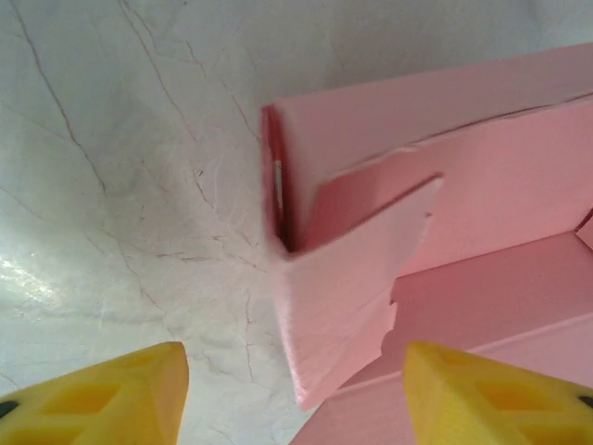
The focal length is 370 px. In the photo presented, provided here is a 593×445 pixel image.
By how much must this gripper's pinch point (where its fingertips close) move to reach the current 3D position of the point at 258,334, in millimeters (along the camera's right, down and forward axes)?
(-16, 14, 69)

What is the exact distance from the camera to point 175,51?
0.283ft

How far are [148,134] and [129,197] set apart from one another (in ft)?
0.060

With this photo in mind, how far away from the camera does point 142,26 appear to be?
80 millimetres

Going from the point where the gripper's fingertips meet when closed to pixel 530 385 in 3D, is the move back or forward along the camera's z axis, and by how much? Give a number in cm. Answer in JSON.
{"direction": "back", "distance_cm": 2.5}

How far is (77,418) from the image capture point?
0.059 m

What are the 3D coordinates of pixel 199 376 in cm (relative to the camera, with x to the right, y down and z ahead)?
(-4.0, 6.6, 15.6)

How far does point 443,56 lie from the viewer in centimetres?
13.1

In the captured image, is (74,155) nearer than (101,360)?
Yes

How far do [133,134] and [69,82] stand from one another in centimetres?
1.7

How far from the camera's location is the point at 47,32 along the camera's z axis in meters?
0.073

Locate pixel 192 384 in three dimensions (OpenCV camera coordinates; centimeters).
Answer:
(-4.3, 6.9, 15.6)

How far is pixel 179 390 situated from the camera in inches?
3.45

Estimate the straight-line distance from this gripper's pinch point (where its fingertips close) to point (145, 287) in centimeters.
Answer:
5.6

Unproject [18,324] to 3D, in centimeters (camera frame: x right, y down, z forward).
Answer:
(-7.7, 2.8, 10.2)

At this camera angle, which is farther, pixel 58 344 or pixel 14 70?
pixel 58 344

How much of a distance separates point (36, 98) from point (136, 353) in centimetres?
6.0

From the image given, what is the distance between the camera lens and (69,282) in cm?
10.3

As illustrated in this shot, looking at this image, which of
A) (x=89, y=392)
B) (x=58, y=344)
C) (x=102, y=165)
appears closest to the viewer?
(x=89, y=392)

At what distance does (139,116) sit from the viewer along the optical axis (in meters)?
0.090

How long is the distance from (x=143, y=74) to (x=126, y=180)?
2.8 centimetres

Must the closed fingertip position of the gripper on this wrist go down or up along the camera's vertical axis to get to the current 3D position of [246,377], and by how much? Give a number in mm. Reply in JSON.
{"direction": "down", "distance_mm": 39}

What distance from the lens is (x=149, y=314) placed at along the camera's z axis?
0.124m

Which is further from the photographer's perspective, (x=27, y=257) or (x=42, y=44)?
(x=27, y=257)

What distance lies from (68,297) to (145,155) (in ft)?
0.160

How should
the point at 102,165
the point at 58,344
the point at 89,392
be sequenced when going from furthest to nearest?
the point at 58,344 → the point at 102,165 → the point at 89,392

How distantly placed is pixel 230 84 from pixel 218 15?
17 millimetres
